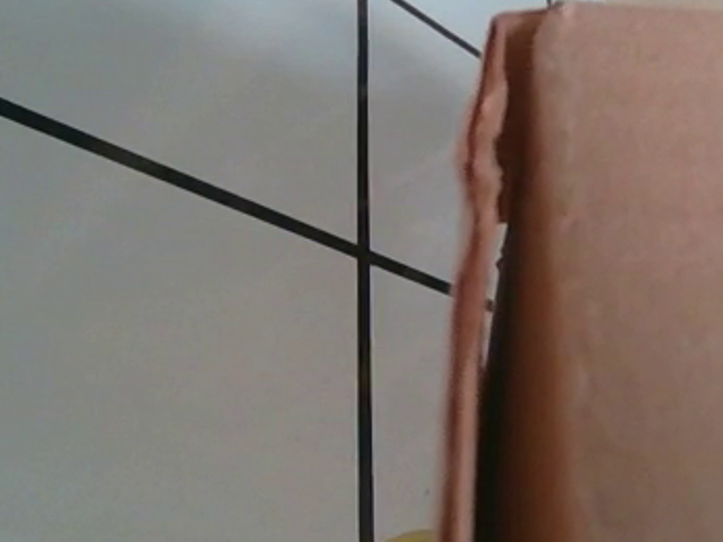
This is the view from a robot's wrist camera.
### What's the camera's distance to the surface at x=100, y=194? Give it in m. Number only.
0.164

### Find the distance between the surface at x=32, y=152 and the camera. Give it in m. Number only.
0.159

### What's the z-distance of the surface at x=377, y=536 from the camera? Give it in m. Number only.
0.171

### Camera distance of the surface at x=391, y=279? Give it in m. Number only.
0.207

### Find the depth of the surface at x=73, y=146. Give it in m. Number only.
0.165

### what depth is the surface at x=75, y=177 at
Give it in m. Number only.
0.162

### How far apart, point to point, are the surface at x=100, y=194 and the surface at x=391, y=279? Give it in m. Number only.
0.074

